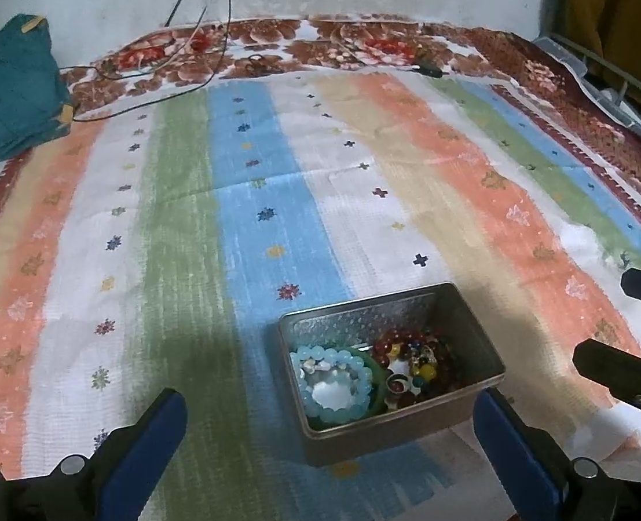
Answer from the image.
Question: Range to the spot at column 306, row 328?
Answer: Roughly 10.2 inches.

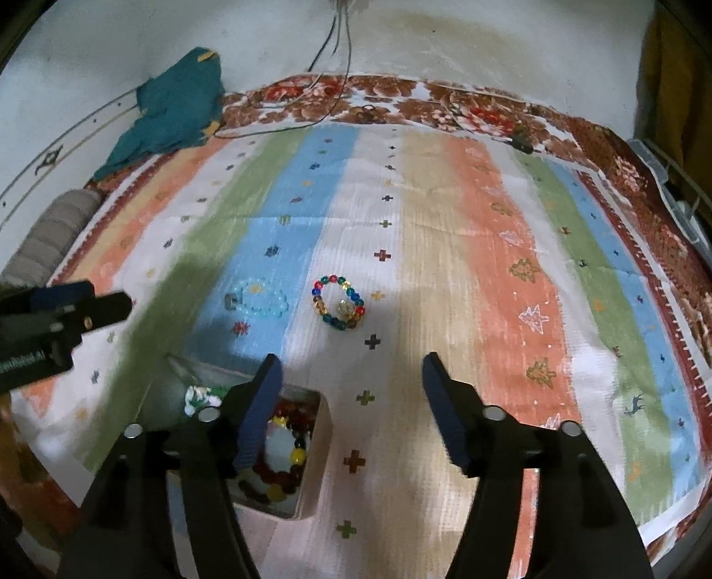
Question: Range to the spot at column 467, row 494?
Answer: Roughly 6.6 inches.

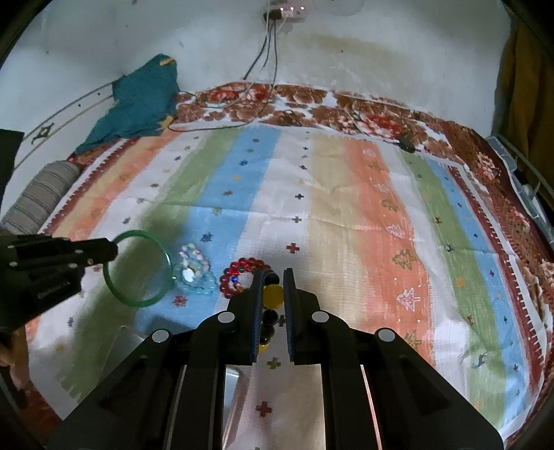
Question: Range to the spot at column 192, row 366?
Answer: Roughly 2.0 inches.

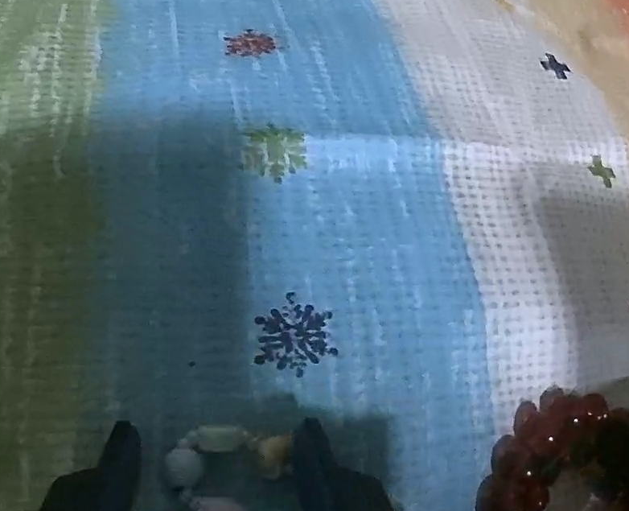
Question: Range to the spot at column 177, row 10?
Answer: Roughly 7.0 inches.

